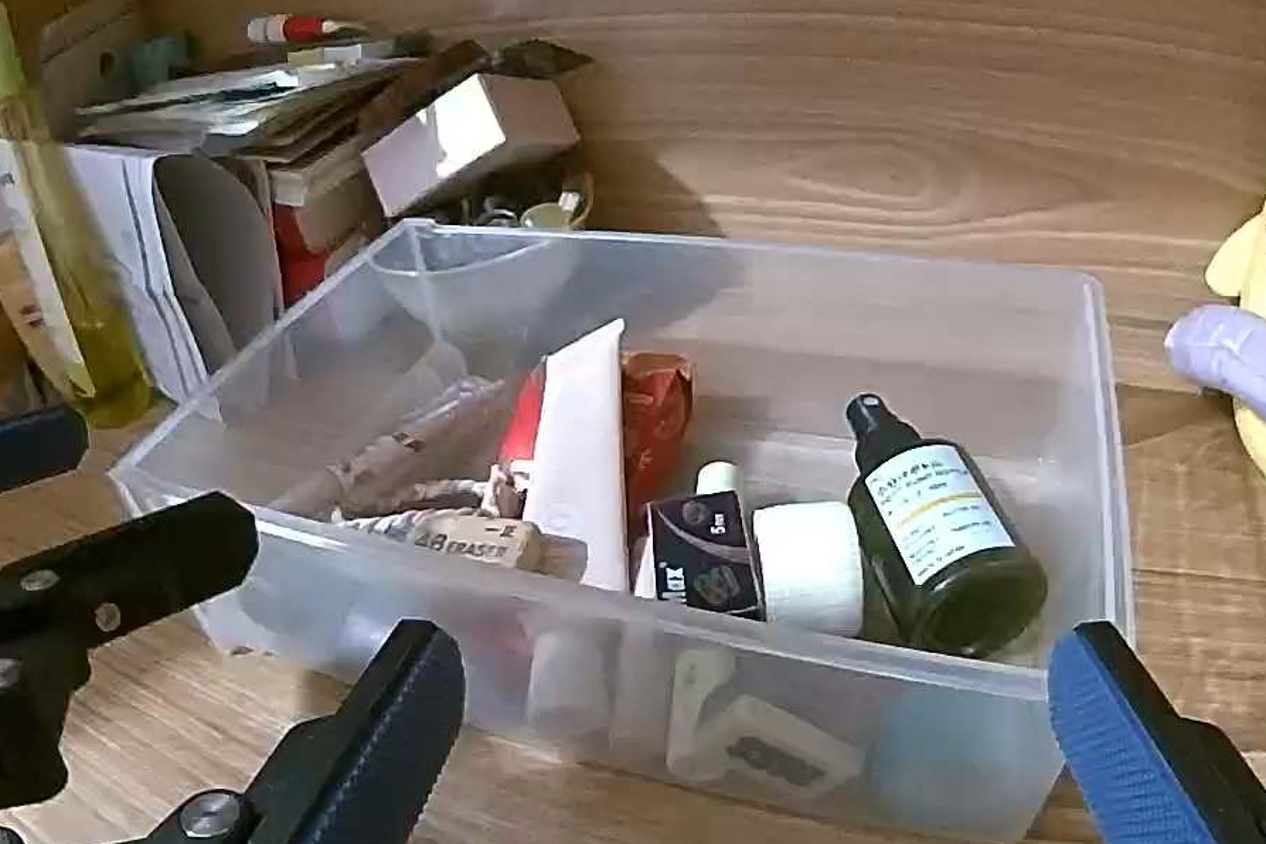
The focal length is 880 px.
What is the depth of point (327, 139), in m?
0.35
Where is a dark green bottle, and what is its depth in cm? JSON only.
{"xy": [950, 565], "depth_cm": 21.1}
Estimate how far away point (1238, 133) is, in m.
0.31
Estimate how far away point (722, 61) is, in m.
0.36
